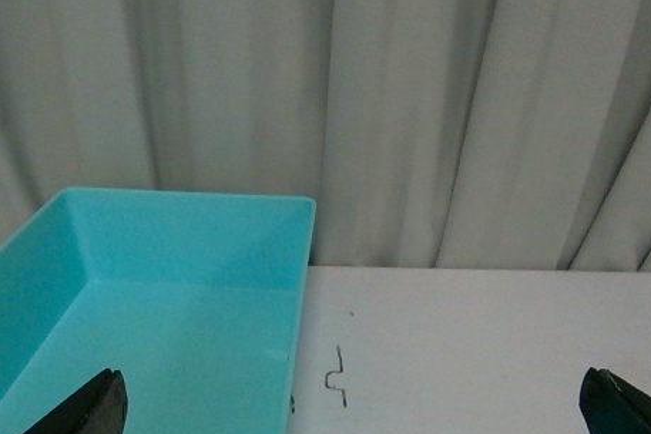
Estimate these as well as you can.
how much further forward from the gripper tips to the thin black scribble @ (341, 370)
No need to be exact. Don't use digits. Twenty-eight centimetres.
